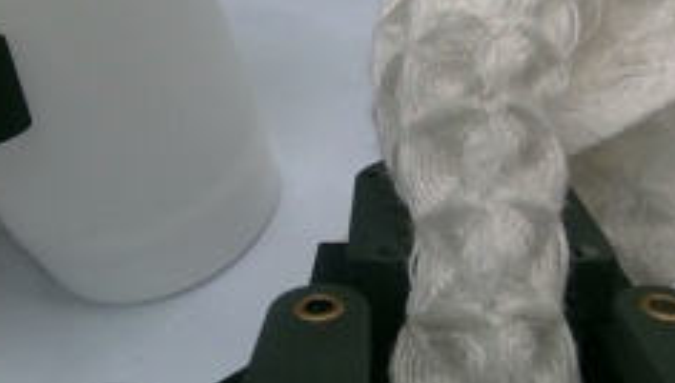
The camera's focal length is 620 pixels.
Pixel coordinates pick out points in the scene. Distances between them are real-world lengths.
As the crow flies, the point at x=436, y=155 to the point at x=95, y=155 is 11.5 centimetres.
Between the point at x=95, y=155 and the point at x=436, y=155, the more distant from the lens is the point at x=95, y=155.
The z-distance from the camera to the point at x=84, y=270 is 19.2 centimetres.
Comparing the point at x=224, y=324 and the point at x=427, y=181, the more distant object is the point at x=224, y=324.
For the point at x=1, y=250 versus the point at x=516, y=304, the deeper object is the point at x=1, y=250.
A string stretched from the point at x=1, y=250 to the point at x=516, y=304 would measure 21.7 centimetres.
